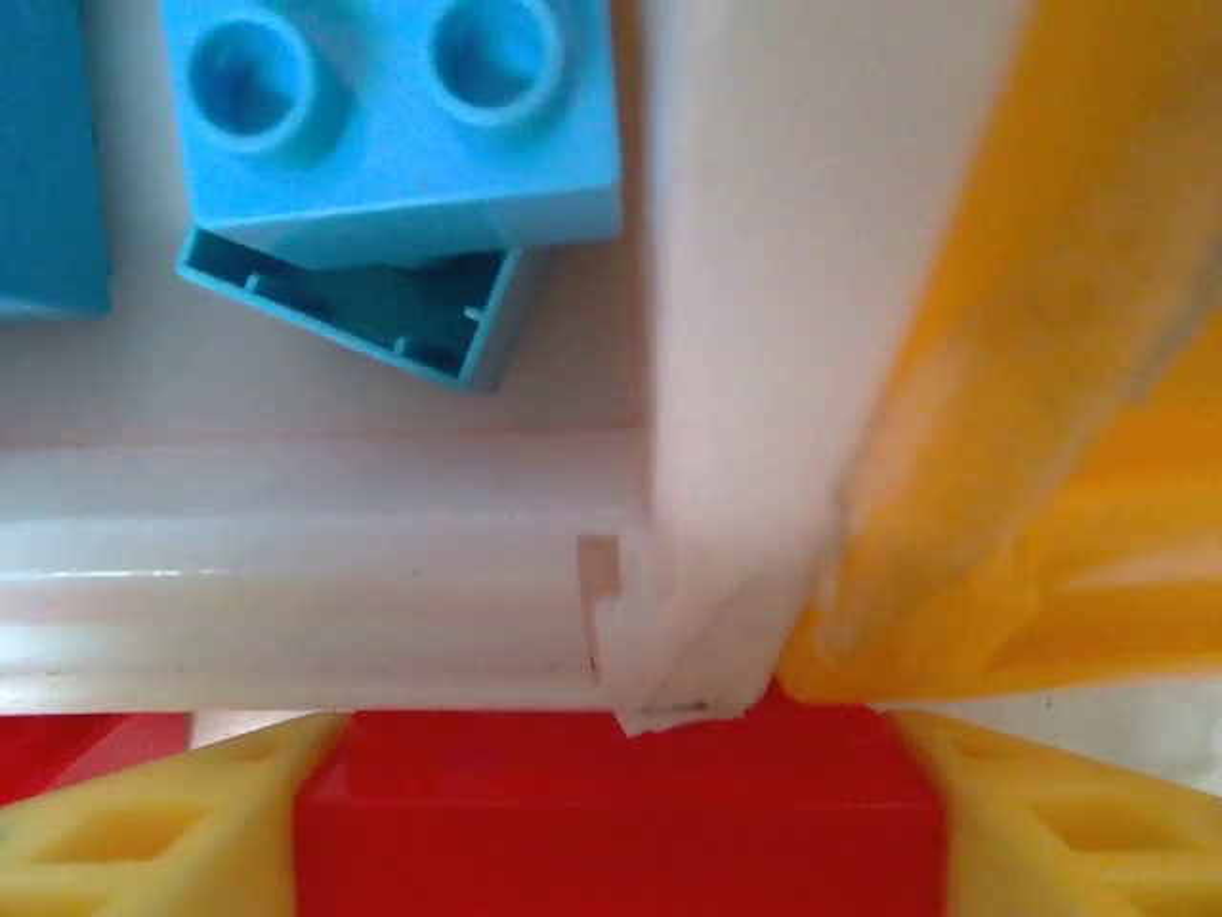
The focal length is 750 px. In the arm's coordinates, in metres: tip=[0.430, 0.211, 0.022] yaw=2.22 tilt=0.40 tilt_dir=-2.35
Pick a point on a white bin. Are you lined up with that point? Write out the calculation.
White bin: pixel (306, 554)
Where the gripper would land: (616, 750)
Gap right in the picture ≈ -0.023 m
Gap up in the picture ≈ 0.030 m
Picture right, in the arm's axes = (cos(yaw), sin(yaw)) = (cos(2.22), sin(2.22)) = (-0.605, 0.797)
Picture up, in the arm's axes = (-sin(yaw), cos(yaw)) = (-0.797, -0.605)
Move = gap right × picture right + gap up × picture up = -0.023 × (-0.605, 0.797) + 0.030 × (-0.797, -0.605) = (-0.010, -0.036) m
New position = tip + move = (0.430, 0.211) + (-0.010, -0.036) = (0.420, 0.175) m
Distance to move = √((-0.010)² + (-0.036)²) = 0.037 m
Lined up (within 0.02 m)? 0.037 ≥ 0.02, so no
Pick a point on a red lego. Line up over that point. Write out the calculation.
Red lego: pixel (621, 812)
Where the gripper would land: (616, 750)
Gap right in the picture ≈ 0.002 m
Gap up in the picture ≈ 0.002 m
Picture right, in the arm's axes = (cos(yaw), sin(yaw)) = (cos(2.22), sin(2.22)) = (-0.605, 0.797)
Picture up, in the arm's axes = (-sin(yaw), cos(yaw)) = (-0.797, -0.605)
Move = gap right × picture right + gap up × picture up = 0.002 × (-0.605, 0.797) + 0.002 × (-0.797, -0.605) = (-0.003, 0.000) m
New position = tip + move = (0.430, 0.211) + (-0.003, 0.000) = (0.427, 0.211) m
Distance to move = √((-0.003)² + 0.000²) = 0.003 m
Lined up already (within 0.02 m)? 0.003 < 0.02, so yes
